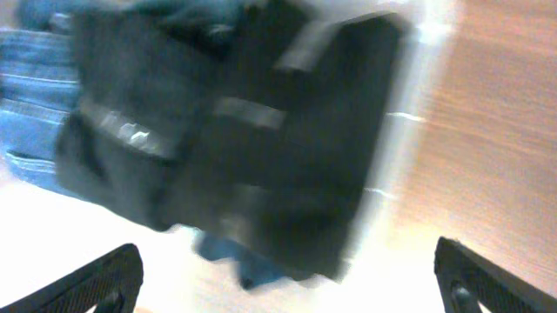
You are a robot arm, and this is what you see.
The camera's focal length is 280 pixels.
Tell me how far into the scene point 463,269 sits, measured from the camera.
0.077 m
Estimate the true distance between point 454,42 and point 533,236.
0.214 m
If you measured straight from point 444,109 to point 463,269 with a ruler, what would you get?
0.264 m
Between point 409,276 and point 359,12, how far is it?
0.272 m
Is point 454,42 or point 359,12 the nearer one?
point 359,12
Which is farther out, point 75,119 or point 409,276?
point 409,276
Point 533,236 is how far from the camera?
0.284 m
